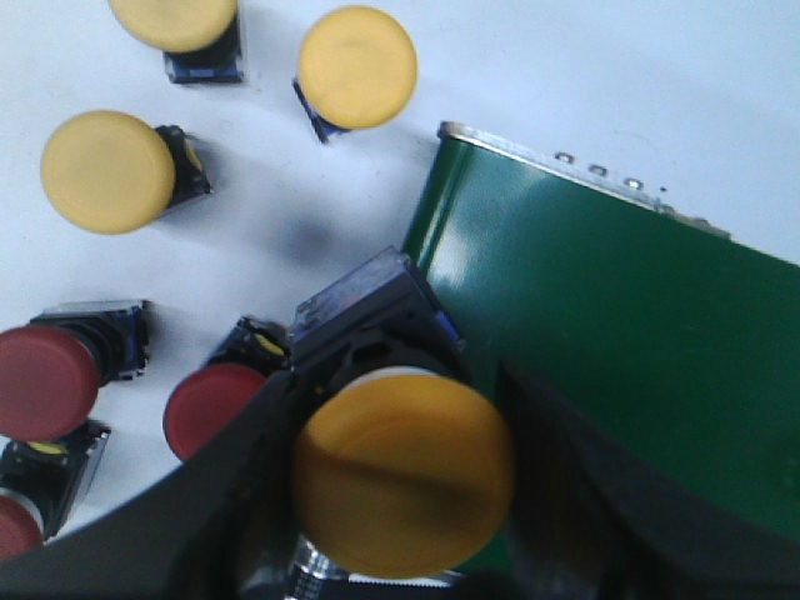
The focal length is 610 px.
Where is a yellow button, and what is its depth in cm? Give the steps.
Position in the image: (356, 69)
Edge pixels: (315, 24), (400, 109)
Apparent size = sqrt((400 - 315)**2 + (109 - 24)**2) = 120 px
Real size ~ 3.7 cm
Depth = focal length * real size / apparent size = 610 * 3.7 / 120 = 18.8 cm
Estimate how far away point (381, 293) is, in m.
0.14
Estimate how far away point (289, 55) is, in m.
0.26
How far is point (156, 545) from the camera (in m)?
0.06
